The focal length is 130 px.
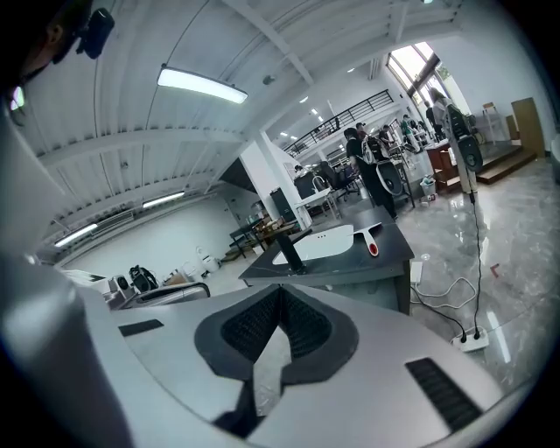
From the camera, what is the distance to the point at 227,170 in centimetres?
387.7

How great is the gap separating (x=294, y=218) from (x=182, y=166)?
3.043 meters

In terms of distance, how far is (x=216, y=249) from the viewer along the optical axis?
15.694 feet

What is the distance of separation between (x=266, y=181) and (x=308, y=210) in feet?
4.725

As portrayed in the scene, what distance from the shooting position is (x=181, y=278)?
10.667ft

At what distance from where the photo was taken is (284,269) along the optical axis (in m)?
0.582

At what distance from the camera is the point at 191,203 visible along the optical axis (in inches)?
175.64

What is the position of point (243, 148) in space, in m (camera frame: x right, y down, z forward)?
(-0.944, -1.794, 3.005)

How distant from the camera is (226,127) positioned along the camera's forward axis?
224.6cm

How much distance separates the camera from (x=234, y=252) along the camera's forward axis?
481.0cm

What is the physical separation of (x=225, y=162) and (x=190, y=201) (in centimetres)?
225.4

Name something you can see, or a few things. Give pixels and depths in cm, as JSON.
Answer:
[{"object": "squeegee", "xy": [372, 240], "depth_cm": 39.5}]

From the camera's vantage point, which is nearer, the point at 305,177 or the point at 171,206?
the point at 305,177

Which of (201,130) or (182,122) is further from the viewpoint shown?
(201,130)

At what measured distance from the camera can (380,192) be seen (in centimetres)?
152.3

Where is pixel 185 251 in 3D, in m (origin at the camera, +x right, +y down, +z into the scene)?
(-3.354, 1.088, 3.961)

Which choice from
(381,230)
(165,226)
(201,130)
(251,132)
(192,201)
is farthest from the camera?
(192,201)

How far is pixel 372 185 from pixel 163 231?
5718 mm
